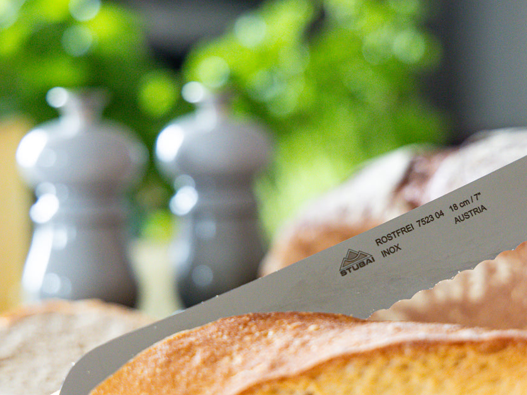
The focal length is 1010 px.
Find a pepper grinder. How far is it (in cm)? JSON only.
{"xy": [214, 195], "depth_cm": 51.4}
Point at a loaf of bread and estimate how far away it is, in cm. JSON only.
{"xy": [397, 189], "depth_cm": 43.0}
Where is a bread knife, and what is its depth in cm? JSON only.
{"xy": [443, 232], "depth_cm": 29.3}
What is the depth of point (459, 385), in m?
0.266
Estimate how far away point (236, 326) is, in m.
0.289
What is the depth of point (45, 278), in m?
0.480
